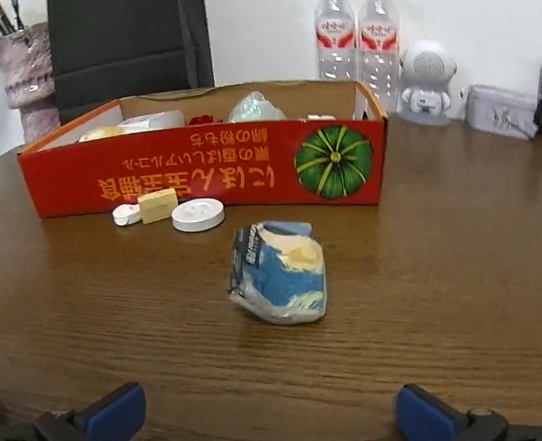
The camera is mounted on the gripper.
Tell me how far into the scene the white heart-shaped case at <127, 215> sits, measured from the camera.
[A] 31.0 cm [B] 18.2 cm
[A] 31.0 cm
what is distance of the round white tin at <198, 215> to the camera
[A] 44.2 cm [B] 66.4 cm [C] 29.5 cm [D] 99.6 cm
[C] 29.5 cm
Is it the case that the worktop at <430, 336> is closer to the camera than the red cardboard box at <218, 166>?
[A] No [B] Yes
[B] Yes
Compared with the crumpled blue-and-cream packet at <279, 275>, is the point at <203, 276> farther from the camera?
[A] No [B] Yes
[B] Yes
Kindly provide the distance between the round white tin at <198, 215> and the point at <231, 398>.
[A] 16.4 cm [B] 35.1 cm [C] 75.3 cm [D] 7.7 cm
[A] 16.4 cm
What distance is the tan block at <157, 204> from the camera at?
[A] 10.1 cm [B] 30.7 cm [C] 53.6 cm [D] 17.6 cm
[B] 30.7 cm
